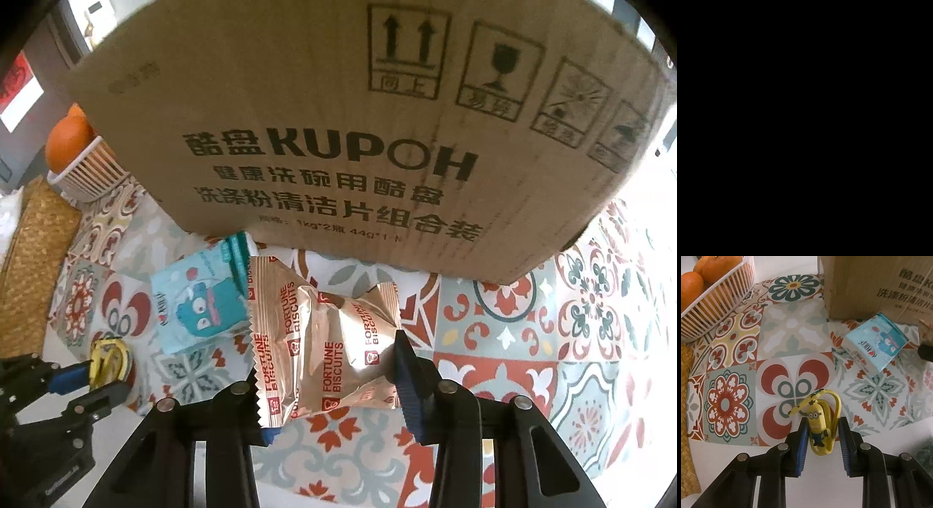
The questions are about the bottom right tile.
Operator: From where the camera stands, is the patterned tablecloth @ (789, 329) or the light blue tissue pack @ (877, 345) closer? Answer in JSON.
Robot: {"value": "light blue tissue pack"}
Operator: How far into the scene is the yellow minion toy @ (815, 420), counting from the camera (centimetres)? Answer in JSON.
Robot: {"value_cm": 10.4}
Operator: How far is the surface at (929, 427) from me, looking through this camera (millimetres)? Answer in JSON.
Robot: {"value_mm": 117}
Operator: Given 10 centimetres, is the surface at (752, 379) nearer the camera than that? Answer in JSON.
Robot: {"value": false}
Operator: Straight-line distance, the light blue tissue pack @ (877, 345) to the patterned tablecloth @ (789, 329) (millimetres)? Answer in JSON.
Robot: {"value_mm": 111}
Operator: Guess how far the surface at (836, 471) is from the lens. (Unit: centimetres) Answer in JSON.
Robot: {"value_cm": 11.9}
